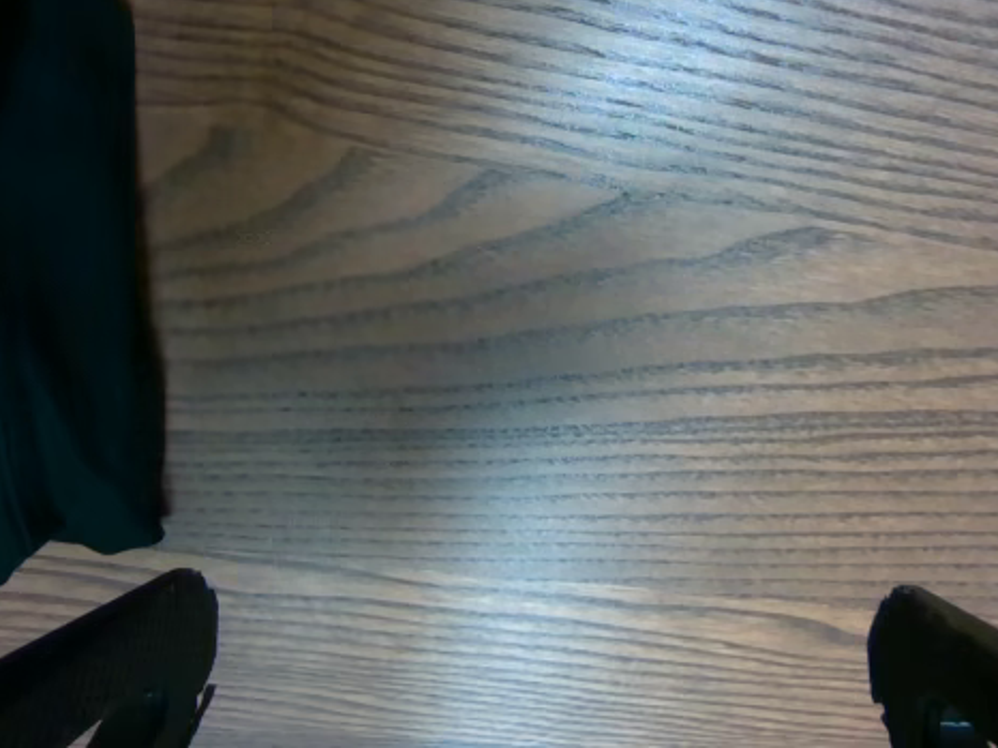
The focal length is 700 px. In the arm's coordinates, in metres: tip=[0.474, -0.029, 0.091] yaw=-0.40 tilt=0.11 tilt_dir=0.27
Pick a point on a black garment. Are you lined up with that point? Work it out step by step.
Black garment: at (11, 382)
Going straight down, the gripper lands at: (513, 356)
Gap right in the picture ≈ -0.111 m
Gap up in the picture ≈ 0.006 m (as if seen from straight overhead; perspective puts the point's pixel below the landing spot)
Picture right, in the arm's axes = (cos(yaw), sin(yaw)) = (cos(-0.40), sin(-0.40)) = (0.921, -0.389)
Picture up, in the arm's axes = (-sin(yaw), cos(yaw)) = (0.389, 0.921)
Move = gap right × picture right + gap up × picture up = -0.111 × (0.921, -0.389) + 0.006 × (0.389, 0.921) = (-0.100, 0.049) m
Target = tip + move = (0.474, -0.029) + (-0.100, 0.049) = (0.374, 0.020) m
Length of the move = √((-0.100)² + 0.049²) = 0.111 m
Lined up (within 0.02 m)? 0.111 ≥ 0.02, so no
